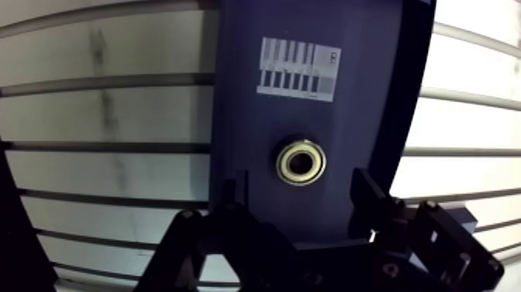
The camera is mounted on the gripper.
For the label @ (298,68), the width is 4 cm.
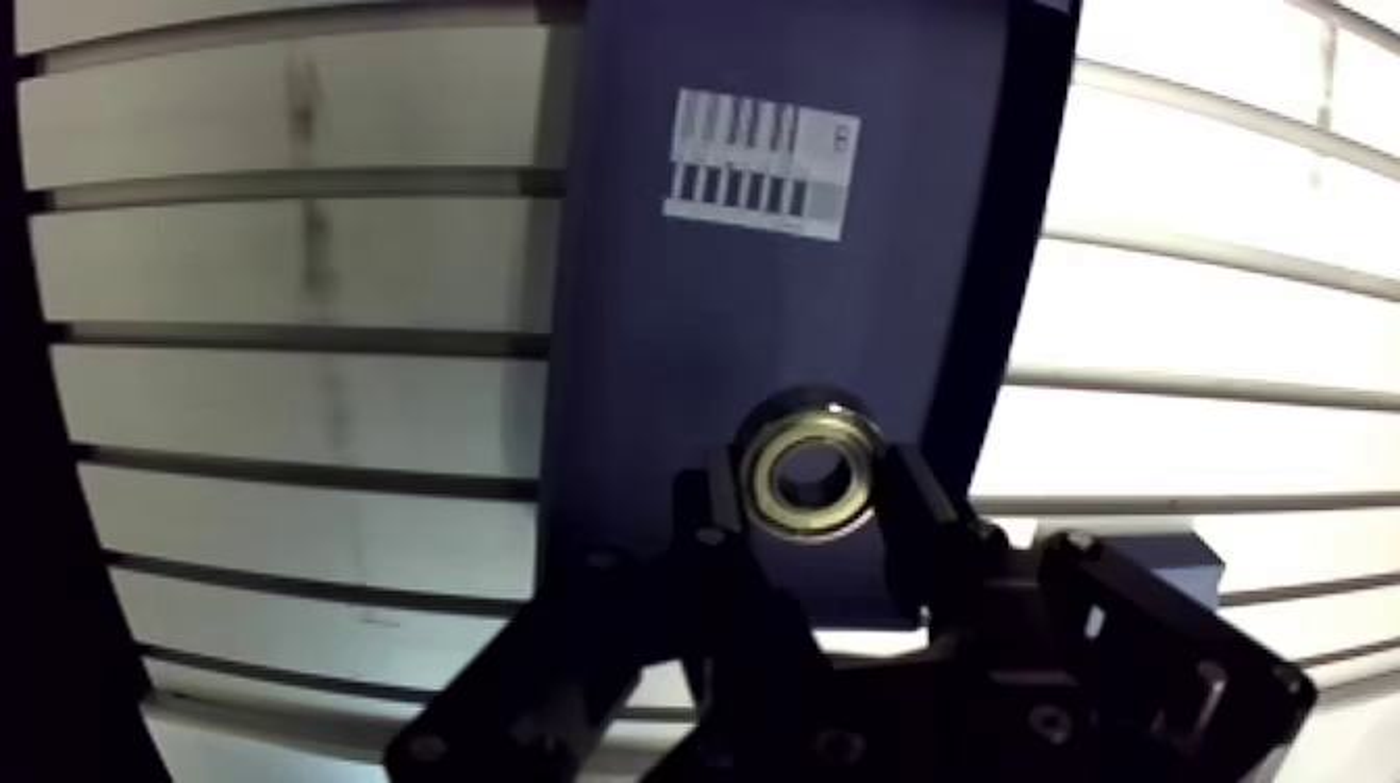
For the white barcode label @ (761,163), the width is 5 cm.
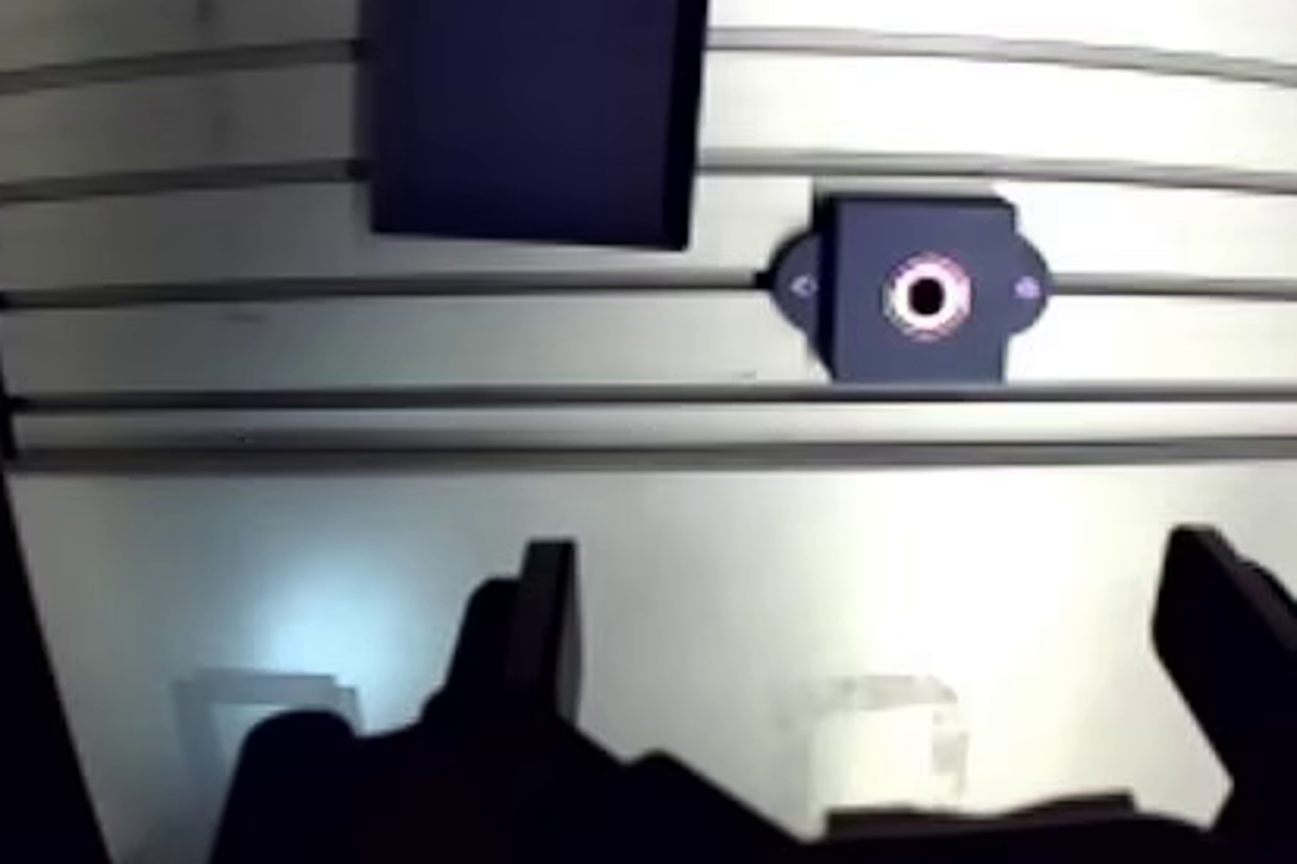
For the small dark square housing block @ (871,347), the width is 8 cm.
